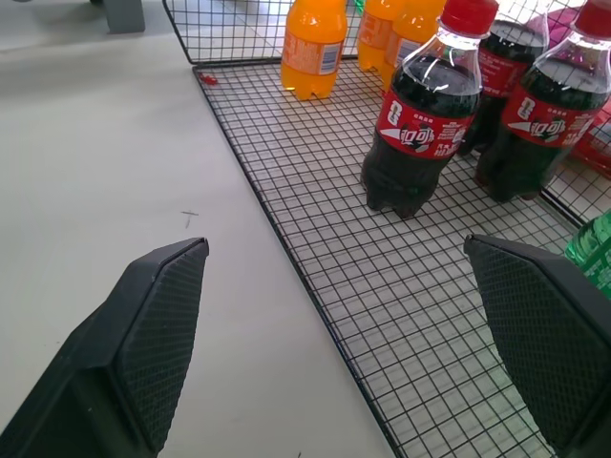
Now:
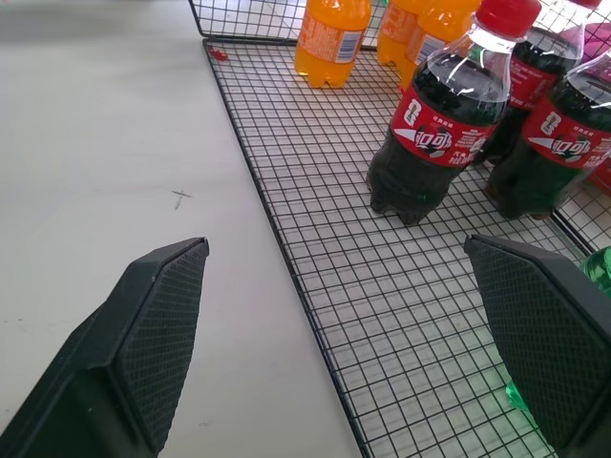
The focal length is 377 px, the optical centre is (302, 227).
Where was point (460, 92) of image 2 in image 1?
[435, 89]
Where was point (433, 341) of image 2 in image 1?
[440, 323]
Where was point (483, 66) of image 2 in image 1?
[453, 63]
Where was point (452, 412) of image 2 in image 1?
[465, 387]
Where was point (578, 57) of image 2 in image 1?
[544, 44]
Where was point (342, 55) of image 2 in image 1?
[324, 67]
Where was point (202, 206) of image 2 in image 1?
[210, 222]
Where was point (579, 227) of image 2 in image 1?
[569, 203]
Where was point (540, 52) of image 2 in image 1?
[508, 43]
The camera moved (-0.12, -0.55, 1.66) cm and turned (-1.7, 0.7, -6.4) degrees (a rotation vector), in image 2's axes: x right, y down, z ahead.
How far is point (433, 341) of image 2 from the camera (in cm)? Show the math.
Same point in image 1: (440, 323)
Lens distortion: small
With the camera's turn undone = (440, 323) rotated by (1.7, -0.7, 6.4) degrees = (423, 325)
Disparity in y = 325 - 341 = -16 px
Pixels from centre = 325 - 227 = 98 px
Depth = (focal length * move down - pixels from centre * move ahead) / disparity = (377 * (-0.55) - 98 * 1.66) / (-16) = (-207.35 - 162.68) / (-16) = -370.03 / (-16) = 23.1 cm
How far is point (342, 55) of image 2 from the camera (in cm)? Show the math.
Same point in image 1: (324, 67)
Lens distortion: small
With the camera's turn undone = (324, 67) rotated by (1.7, -0.7, 6.4) degrees = (338, 57)
Disparity in x = 338 - 342 = -4 px, too small to triangulate
Depth by eye: about 36.4 cm
